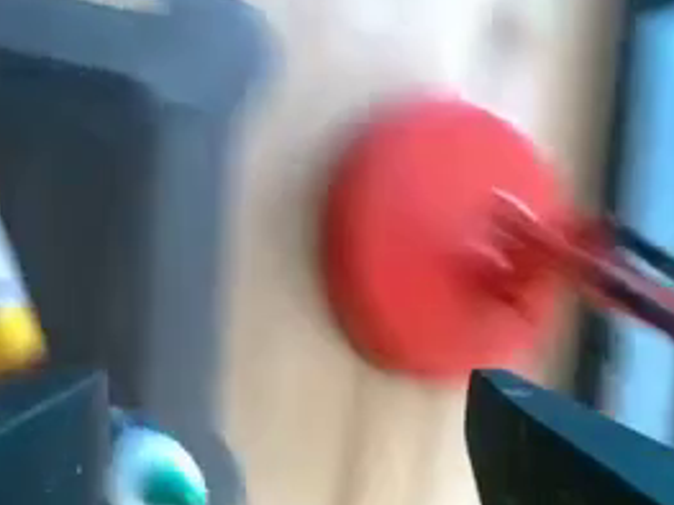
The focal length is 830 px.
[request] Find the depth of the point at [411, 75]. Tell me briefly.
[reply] Around 44.8 cm.
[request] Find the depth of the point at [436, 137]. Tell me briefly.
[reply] Around 42.0 cm.
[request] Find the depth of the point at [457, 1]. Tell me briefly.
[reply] Around 47.1 cm.
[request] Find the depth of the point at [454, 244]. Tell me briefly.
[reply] Around 41.9 cm.
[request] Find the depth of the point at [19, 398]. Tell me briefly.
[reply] Around 8.8 cm.
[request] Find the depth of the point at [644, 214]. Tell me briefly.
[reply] Around 52.2 cm.
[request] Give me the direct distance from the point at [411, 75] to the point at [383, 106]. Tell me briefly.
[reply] Best guess: 3.2 cm.
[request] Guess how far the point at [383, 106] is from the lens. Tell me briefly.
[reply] Looks like 42.7 cm.
